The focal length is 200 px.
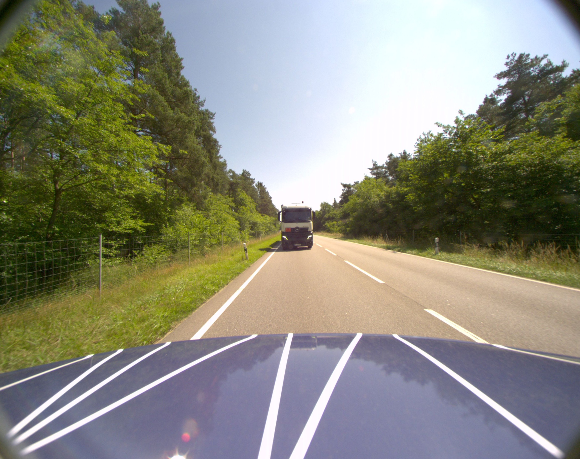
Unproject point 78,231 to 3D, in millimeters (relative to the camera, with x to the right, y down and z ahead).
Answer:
(-7781, -21, 7446)

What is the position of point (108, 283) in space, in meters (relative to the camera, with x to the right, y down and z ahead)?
(-6.82, 1.91, 7.59)

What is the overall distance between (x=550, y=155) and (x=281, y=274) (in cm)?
1565

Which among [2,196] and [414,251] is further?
[414,251]

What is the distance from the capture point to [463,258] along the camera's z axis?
10.2m

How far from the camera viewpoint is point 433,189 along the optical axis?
1702cm

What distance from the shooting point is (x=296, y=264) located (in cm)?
988

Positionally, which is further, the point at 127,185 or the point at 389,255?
the point at 389,255

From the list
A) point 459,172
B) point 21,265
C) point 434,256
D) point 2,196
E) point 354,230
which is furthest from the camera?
point 354,230

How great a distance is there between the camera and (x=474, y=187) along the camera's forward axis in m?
15.2

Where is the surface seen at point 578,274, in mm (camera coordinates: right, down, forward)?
(8918, 1337, 6332)

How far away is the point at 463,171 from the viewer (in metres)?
14.4

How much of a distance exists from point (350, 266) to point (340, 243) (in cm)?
1387

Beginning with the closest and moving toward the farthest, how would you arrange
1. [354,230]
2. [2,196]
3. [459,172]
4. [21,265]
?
[21,265]
[2,196]
[459,172]
[354,230]

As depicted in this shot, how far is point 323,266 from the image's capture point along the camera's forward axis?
8.99m

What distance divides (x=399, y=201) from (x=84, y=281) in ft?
90.9

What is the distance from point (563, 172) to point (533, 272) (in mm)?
7637

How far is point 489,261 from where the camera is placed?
9.39m

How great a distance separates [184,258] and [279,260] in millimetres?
6554

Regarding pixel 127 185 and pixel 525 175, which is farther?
pixel 525 175

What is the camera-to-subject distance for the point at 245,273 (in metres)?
8.04

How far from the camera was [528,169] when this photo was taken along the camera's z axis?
1134 centimetres

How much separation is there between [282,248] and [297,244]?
2.18 m
